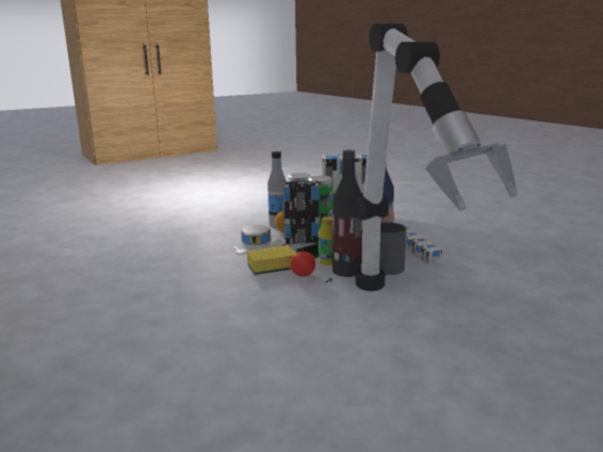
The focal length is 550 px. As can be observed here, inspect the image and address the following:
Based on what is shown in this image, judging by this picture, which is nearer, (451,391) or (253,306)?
(451,391)

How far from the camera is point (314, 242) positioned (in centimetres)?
155.3

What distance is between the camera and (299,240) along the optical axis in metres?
1.546

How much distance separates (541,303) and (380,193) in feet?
1.377

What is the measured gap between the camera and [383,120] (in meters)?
1.109

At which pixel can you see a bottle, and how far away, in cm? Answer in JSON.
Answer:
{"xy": [275, 189], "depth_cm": 164.4}

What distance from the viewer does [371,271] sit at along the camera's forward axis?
124.2 centimetres

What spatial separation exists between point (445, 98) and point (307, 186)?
0.667 m

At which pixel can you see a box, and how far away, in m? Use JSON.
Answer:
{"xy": [422, 248], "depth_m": 1.397}

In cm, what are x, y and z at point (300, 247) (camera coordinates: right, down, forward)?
(-0.1, 6.0, 149.6)

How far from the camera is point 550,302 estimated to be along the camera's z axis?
1.178 meters

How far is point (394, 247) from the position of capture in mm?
1309

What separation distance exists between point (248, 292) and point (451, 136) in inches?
23.98

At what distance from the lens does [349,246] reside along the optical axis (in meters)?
1.299

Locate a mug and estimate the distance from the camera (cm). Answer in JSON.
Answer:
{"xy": [392, 247], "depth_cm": 130.8}

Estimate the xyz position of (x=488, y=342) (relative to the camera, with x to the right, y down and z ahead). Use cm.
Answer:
(35.2, 21.9, 102.6)

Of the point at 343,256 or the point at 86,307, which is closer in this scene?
the point at 86,307

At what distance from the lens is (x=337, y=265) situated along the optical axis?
132.8 centimetres

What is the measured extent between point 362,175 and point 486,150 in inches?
32.19
